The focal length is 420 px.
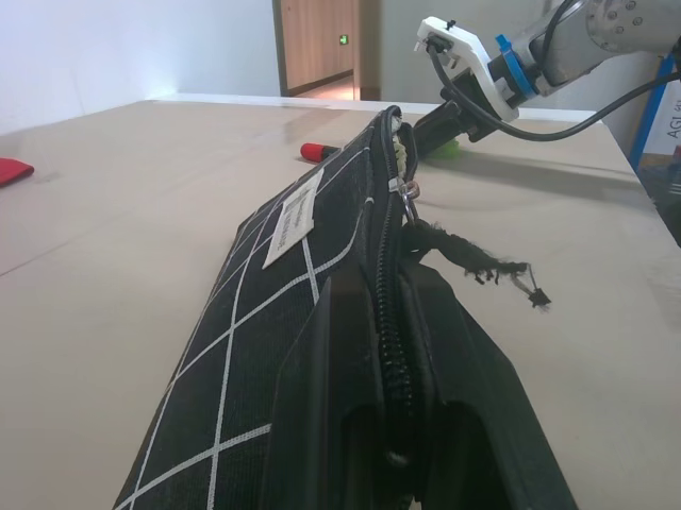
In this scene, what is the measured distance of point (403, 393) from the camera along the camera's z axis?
62mm

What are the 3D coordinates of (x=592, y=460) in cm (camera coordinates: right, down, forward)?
(8.2, 6.7, 13.9)

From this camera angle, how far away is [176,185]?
0.391 m

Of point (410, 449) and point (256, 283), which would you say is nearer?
point (410, 449)

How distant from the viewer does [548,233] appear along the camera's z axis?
27.7 cm

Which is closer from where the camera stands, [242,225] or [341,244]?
[341,244]

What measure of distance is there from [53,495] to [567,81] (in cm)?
38.9

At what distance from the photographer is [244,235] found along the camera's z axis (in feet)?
0.792

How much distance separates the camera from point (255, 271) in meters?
0.164

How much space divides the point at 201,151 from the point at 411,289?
0.459m

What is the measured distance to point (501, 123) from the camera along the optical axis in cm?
34.5

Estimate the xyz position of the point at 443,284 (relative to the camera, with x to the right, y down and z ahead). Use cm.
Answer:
(1.8, 0.5, 7.7)

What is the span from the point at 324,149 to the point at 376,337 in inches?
14.38

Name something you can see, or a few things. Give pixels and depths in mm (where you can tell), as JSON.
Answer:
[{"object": "frayed black pull cord", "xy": [474, 265]}, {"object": "pouch", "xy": [308, 277], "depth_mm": 129}]

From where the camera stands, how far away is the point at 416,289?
0.075m

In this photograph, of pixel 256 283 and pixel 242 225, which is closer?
pixel 256 283

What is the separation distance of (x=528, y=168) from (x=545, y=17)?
12.2 centimetres

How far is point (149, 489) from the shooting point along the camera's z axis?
0.385 feet
